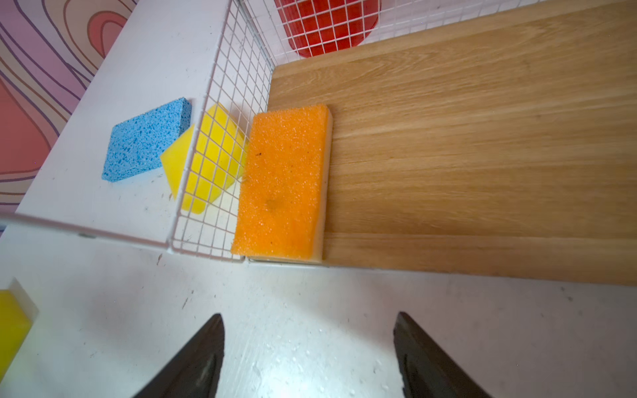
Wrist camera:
Tell which is farther away: the orange rectangular foam sponge at <284, 184> or the blue sponge at <142, 136>. Answer: blue sponge
Estimate the real-world distance between the orange rectangular foam sponge at <284, 184> and the blue sponge at <142, 136>. In centimetres, please. Just the number. Answer: 22.2
